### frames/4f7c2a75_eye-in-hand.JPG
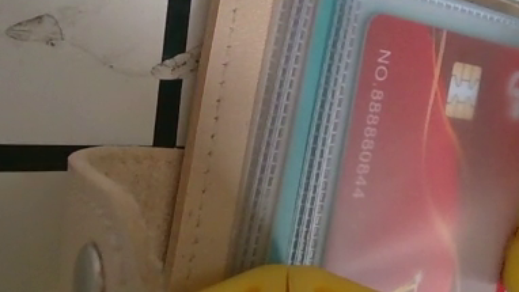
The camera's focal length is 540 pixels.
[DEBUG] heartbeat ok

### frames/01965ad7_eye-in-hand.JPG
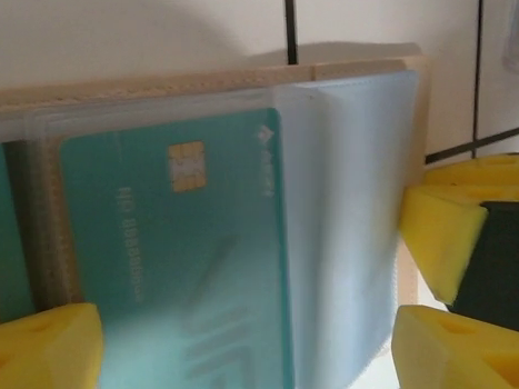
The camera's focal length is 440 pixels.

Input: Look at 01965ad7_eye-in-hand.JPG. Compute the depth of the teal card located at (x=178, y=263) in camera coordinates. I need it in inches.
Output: ~4.2 inches.
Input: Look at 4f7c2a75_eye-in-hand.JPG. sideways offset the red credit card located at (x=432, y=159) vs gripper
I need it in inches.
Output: Right: 1.1 inches.
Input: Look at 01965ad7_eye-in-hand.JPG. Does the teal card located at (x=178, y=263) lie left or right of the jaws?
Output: Left.
